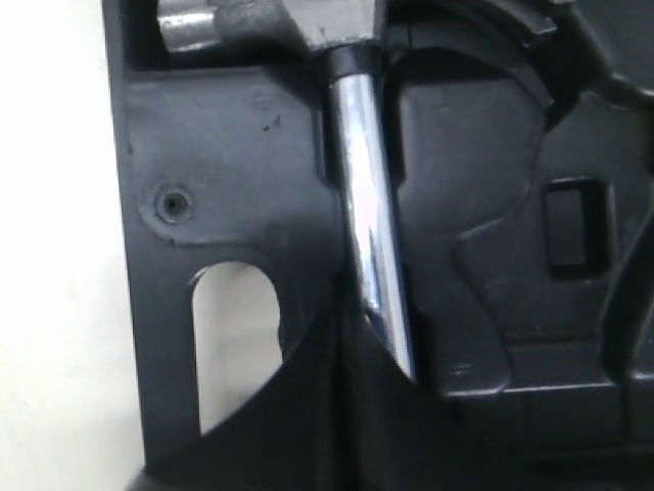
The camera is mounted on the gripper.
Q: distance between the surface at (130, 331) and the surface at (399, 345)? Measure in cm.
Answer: 8.5 cm.
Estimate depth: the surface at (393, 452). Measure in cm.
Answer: 6.2 cm.
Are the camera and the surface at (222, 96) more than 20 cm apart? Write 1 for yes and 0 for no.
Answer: 0
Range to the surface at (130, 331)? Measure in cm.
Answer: 15.7 cm.
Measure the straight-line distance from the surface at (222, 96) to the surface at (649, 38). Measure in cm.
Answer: 10.3 cm.
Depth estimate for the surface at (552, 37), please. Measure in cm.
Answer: 12.7 cm.
